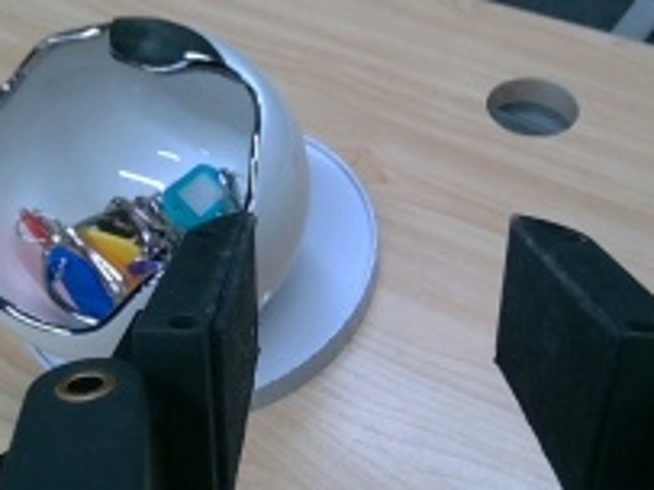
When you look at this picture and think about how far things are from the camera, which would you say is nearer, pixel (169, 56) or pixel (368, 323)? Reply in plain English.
Going with pixel (169, 56).
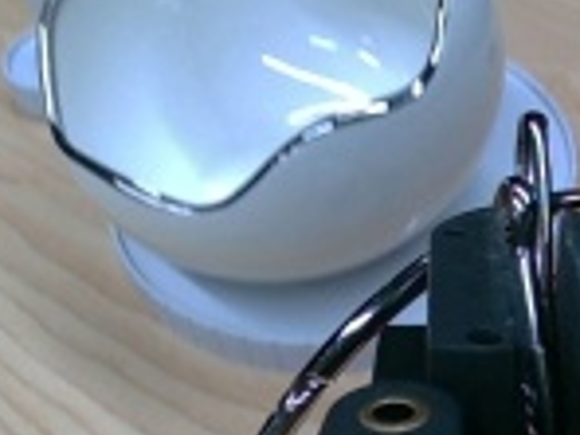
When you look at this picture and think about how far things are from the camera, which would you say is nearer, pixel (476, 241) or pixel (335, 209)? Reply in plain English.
Going with pixel (476, 241).
